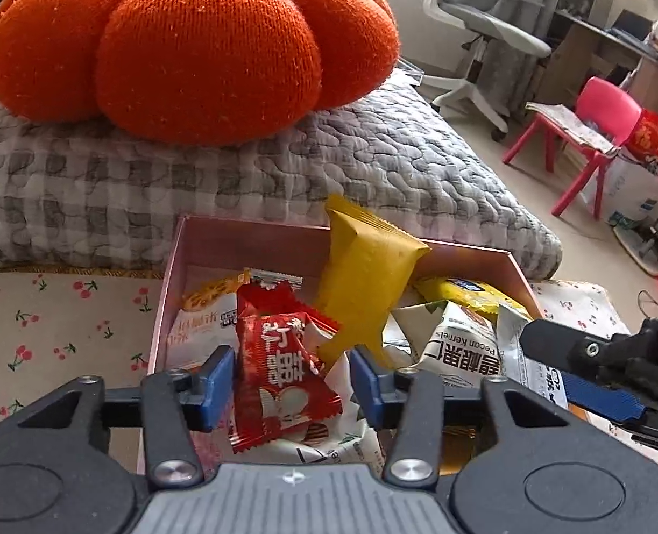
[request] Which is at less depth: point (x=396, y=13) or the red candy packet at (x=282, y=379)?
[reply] The red candy packet at (x=282, y=379)
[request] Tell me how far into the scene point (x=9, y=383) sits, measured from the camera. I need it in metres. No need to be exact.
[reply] 0.17 m
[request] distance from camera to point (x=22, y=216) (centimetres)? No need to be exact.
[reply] 21 cm
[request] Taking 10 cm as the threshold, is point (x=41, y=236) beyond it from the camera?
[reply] Yes
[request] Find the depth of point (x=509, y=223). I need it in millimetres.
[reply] 340 mm
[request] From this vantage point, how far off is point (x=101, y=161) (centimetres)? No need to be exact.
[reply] 23 cm
